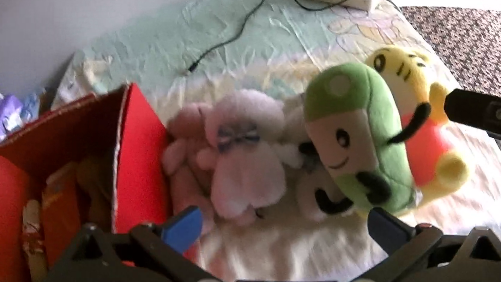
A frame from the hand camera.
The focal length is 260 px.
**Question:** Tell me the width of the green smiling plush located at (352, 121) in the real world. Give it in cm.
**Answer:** roughly 6.7 centimeters

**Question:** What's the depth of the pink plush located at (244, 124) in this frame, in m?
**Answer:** 0.235 meters from the camera.

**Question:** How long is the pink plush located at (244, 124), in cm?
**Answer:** 13.0 centimeters, roughly.

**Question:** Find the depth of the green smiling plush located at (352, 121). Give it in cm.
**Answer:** Roughly 17.4 centimeters from the viewpoint.

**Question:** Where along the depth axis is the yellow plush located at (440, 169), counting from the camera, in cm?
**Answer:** I'd say 18.6 centimeters.

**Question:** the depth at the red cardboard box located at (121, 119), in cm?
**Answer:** Roughly 18.5 centimeters from the viewpoint.

